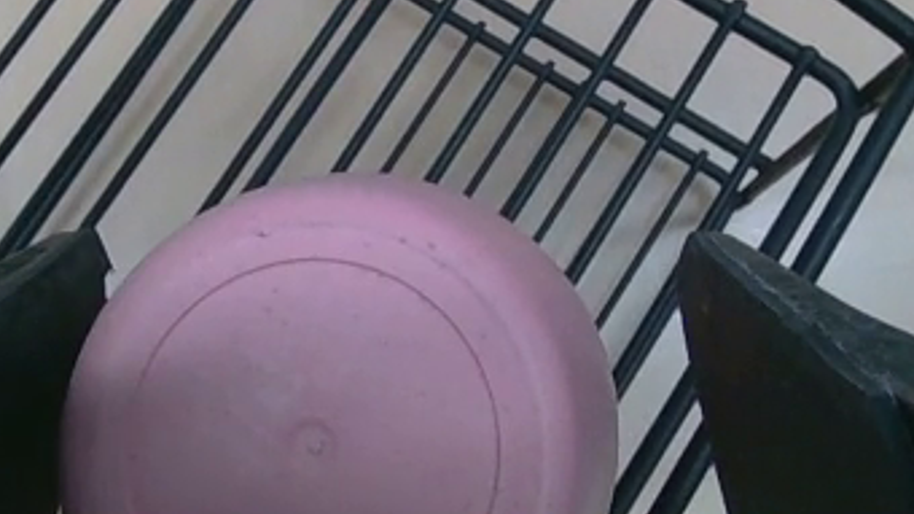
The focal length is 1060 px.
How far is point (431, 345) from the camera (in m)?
0.104
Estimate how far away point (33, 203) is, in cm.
35.0
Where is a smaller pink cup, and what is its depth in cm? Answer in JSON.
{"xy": [337, 445], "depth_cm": 10.3}
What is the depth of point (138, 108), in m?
0.363
